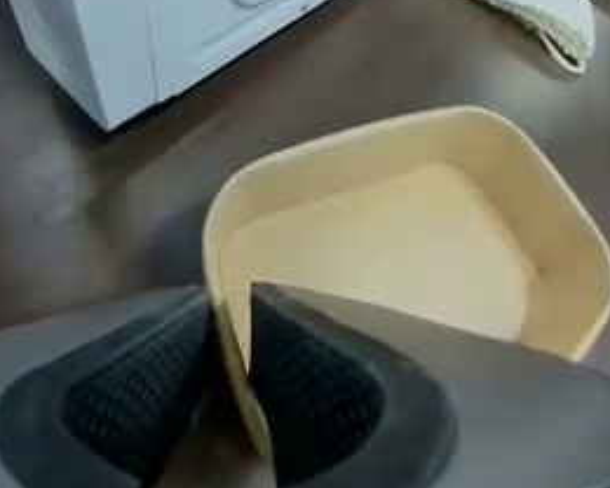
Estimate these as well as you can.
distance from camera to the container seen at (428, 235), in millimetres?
172 millimetres
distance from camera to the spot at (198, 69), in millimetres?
161 millimetres
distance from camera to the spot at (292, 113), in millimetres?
193 millimetres
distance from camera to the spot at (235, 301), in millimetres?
151 millimetres
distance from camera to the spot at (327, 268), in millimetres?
160 millimetres
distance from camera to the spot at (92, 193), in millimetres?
148 millimetres
